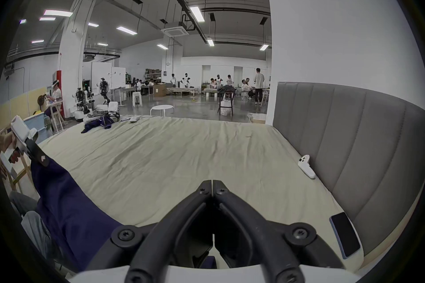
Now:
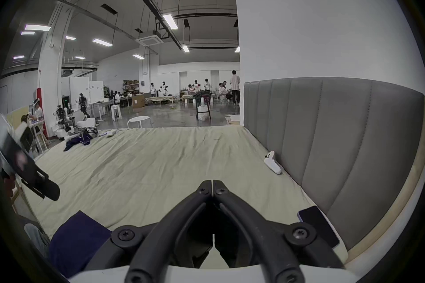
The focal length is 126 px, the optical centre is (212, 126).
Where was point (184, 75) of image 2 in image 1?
[207, 68]
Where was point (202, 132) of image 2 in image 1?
[232, 127]
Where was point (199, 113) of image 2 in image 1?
[222, 107]
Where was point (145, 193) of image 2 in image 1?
[178, 188]
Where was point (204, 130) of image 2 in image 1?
[234, 126]
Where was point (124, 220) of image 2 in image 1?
[154, 219]
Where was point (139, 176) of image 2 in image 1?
[170, 168]
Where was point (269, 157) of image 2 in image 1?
[303, 160]
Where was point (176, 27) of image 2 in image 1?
[203, 20]
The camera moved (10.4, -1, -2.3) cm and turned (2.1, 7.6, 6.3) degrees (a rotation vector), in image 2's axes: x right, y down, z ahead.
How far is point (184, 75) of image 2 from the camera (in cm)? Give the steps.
In image 1: (207, 68)
Lens distortion: small
Corrected for the turn = (207, 68) rotated by (-2.1, -7.6, -6.3) degrees = (184, 74)
Disparity in y = 74 - 75 = -1 px, too small to triangulate
Depth ~ 645.9 cm
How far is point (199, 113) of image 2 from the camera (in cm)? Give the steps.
In image 1: (222, 107)
Lens distortion: small
Corrected for the turn = (222, 107) rotated by (-2.1, -7.6, -6.3) degrees = (203, 112)
Disparity in x = 203 - 199 = 4 px, too small to triangulate
Depth ~ 328.4 cm
